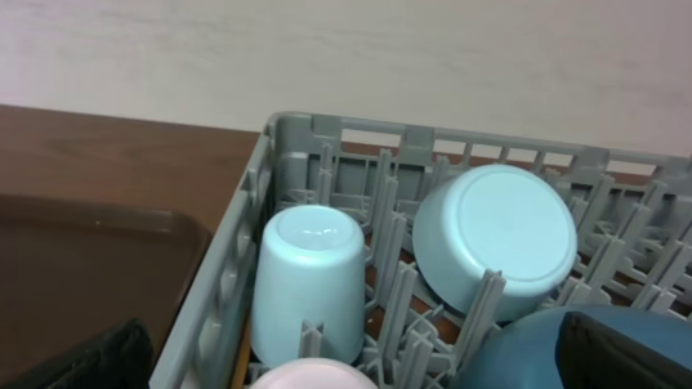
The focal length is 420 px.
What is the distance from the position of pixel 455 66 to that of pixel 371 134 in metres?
0.199

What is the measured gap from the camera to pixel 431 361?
11.03 inches

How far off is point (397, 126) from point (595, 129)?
1.209ft

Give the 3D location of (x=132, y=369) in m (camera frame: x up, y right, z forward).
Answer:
(-0.036, -0.044, 0.085)

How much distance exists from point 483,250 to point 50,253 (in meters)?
0.340

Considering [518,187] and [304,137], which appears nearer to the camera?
[518,187]

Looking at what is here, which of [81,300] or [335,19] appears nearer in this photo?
[81,300]

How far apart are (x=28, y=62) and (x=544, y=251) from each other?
665mm

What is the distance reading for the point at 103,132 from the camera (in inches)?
21.73

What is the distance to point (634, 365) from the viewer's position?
7.2cm

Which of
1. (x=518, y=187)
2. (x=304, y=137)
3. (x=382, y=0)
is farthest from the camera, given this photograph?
(x=382, y=0)

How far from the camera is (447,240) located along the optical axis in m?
0.284

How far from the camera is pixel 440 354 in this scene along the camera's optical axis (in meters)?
0.283

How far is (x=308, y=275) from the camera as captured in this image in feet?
0.711

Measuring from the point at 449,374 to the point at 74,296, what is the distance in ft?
0.892

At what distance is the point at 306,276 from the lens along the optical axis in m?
0.217

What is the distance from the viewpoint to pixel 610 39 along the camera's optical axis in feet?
1.812

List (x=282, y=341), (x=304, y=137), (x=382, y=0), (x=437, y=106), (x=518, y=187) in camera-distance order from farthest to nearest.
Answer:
(x=437, y=106), (x=382, y=0), (x=304, y=137), (x=518, y=187), (x=282, y=341)

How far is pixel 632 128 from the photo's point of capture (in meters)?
0.611

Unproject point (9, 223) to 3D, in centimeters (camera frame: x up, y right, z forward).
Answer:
(-2.6, -29.7, 36.4)

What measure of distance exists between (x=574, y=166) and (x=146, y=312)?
425 millimetres

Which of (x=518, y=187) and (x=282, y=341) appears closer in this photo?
(x=282, y=341)

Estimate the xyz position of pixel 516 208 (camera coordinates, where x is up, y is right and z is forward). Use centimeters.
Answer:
(-1.0, 11.9, 29.3)
